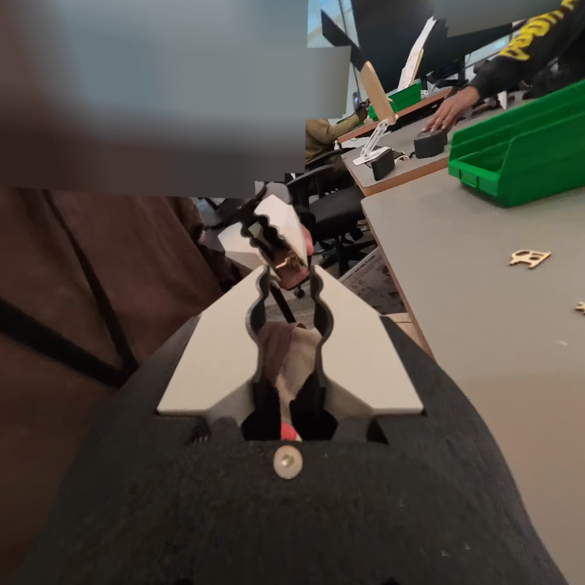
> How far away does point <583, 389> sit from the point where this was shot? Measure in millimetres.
about 169 millimetres
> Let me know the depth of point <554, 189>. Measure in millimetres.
about 364 millimetres
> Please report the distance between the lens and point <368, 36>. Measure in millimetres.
about 2810 millimetres
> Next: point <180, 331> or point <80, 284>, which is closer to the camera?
point <180, 331>
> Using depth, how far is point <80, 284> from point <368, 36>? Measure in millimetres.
about 4069 millimetres
